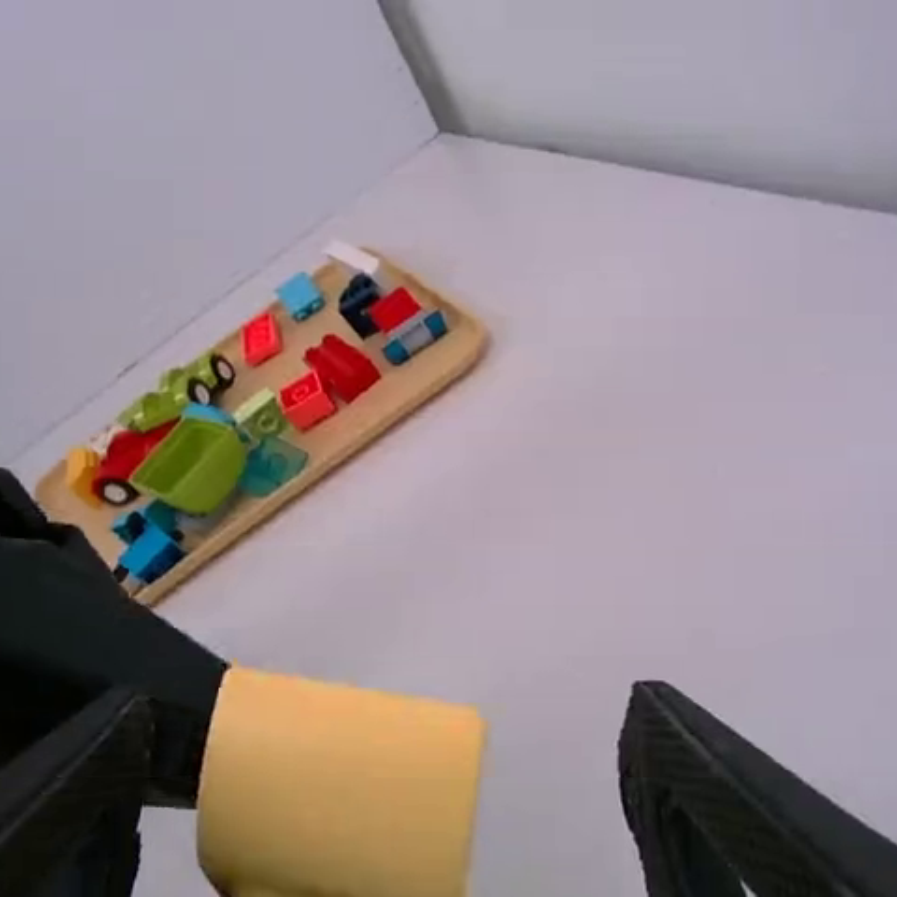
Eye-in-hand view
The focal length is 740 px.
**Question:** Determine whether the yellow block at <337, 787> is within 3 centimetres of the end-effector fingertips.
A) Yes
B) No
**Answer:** A

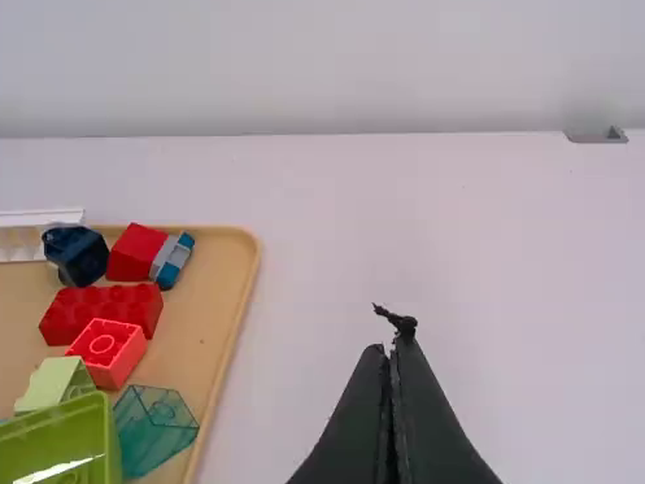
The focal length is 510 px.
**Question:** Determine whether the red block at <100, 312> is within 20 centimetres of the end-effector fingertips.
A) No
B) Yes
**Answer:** A

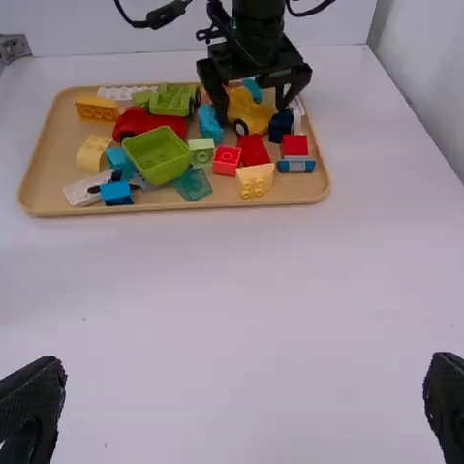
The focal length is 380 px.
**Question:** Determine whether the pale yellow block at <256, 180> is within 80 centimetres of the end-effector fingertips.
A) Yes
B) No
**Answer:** A

